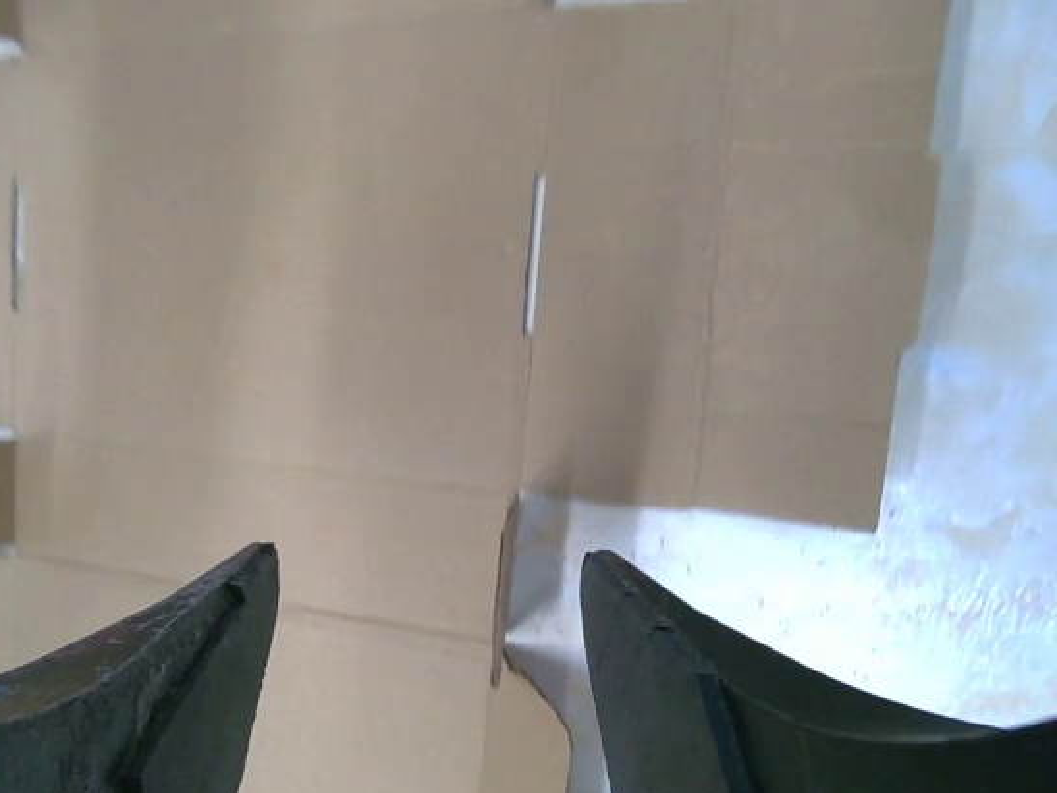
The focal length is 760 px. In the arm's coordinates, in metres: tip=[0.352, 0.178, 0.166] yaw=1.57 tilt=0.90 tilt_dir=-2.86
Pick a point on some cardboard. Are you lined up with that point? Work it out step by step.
Cardboard: pixel (261, 207)
Spot straight below the gripper: (553, 515)
Gap right in the image ≈ -0.124 m
Gap up in the image ≈ 0.127 m
Image right, in the arm's axes = (cos(yaw), sin(yaw)) = (cos(1.57), sin(1.57)) = (0.001, 1.000)
Image up, in the arm's axes = (-sin(yaw), cos(yaw)) = (-1.000, 0.001)
Move = gap right × image right + gap up × image up = -0.124 × (0.001, 1.000) + 0.127 × (-1.000, 0.001) = (-0.127, -0.124) m
New position = tip + move = (0.352, 0.178) + (-0.127, -0.124) = (0.225, 0.054) m
Length of the move = √((-0.127)² + (-0.124)²) = 0.177 m
Lined up (within 0.02 m)? 0.177 ≥ 0.02, so no
